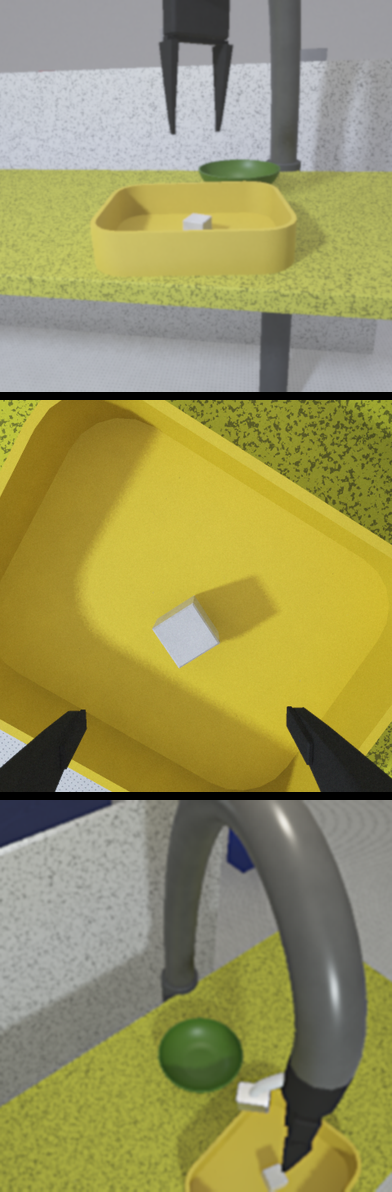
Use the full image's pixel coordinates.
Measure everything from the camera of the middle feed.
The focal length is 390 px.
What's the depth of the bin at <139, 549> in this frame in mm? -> 271 millimeters
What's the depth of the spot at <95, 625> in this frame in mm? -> 280 millimeters
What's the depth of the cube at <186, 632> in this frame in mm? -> 248 millimeters
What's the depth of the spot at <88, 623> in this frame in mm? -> 280 millimeters
